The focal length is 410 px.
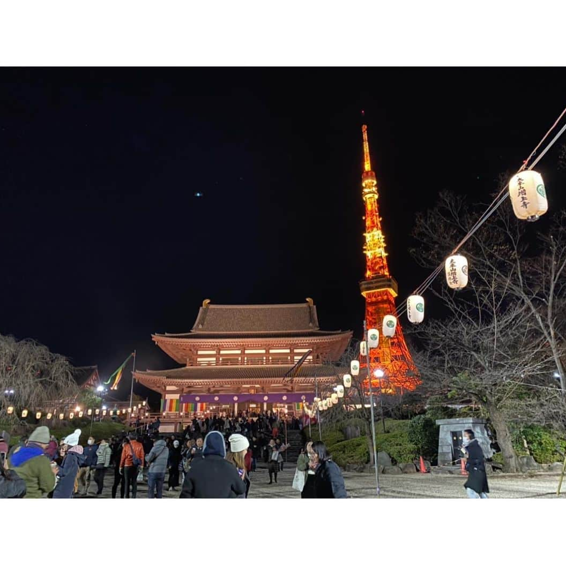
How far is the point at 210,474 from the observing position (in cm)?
343

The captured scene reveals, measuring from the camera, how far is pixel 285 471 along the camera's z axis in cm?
1519

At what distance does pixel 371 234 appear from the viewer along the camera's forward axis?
37.5 metres

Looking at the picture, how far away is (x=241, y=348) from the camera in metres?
30.9

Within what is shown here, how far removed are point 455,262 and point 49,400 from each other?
19.7 meters

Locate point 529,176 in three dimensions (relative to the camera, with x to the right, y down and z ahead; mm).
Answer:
(3948, -1690, 6607)

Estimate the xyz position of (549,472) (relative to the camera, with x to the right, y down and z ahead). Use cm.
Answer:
(789, 563, 1220)

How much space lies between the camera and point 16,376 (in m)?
17.6

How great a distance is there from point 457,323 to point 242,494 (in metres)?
13.4

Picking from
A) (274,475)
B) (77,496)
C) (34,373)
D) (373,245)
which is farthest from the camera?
(373,245)

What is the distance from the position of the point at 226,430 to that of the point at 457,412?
10.4 meters

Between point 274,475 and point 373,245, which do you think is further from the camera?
point 373,245

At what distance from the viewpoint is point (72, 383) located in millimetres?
20842

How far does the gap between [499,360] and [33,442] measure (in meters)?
12.9

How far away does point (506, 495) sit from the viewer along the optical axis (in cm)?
874

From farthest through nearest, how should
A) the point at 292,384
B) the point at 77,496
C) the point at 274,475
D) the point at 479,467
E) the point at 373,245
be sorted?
1. the point at 373,245
2. the point at 292,384
3. the point at 274,475
4. the point at 77,496
5. the point at 479,467

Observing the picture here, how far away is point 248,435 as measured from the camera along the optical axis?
1855 centimetres

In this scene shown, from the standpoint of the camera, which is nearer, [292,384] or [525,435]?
[525,435]

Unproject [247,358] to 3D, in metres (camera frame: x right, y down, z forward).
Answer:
(-2.61, 5.68, 30.83)

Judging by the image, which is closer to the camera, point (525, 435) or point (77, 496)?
point (77, 496)

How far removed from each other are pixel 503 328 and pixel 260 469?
401 inches

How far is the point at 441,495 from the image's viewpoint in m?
8.81

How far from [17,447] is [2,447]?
386cm
